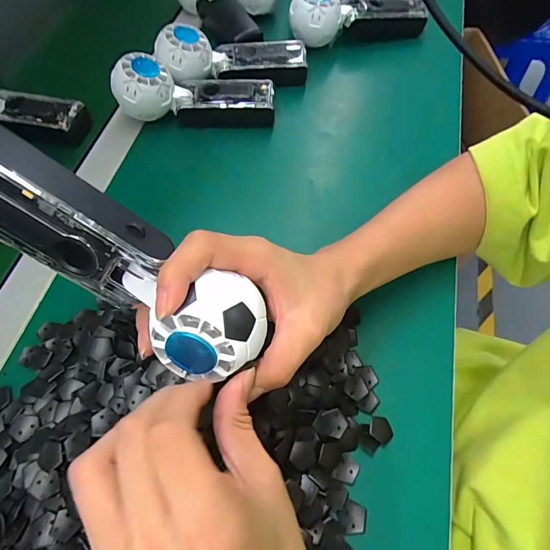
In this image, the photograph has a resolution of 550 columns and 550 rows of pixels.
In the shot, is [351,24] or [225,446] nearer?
[225,446]

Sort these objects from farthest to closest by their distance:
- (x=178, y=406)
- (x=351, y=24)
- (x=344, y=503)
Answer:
(x=351, y=24)
(x=344, y=503)
(x=178, y=406)

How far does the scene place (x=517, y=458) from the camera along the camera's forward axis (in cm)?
34.1

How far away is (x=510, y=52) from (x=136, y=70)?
1.153 metres

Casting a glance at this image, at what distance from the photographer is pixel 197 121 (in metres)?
0.427

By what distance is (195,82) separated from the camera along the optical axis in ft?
1.392

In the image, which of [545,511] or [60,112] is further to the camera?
[60,112]

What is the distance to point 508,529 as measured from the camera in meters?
0.327

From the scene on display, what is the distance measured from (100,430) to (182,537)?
0.156m

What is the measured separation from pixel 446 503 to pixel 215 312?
10.47 inches

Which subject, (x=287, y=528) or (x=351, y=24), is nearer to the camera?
(x=287, y=528)

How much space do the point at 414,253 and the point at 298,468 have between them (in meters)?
0.178

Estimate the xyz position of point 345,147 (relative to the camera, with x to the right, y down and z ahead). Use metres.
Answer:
(0.077, -0.139, 0.424)

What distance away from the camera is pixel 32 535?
24.7 cm

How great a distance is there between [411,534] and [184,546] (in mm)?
235

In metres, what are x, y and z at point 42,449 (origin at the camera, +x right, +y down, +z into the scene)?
(-0.162, 0.121, 0.270)

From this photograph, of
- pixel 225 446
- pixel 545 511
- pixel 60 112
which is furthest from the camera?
pixel 60 112

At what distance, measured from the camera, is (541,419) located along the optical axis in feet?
1.086

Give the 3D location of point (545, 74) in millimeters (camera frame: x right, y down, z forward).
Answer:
(814, -602, 1167)

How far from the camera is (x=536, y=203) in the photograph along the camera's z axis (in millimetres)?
314

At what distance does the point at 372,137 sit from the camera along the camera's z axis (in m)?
0.444

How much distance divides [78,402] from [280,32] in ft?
1.810

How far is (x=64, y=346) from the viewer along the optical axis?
0.312 m
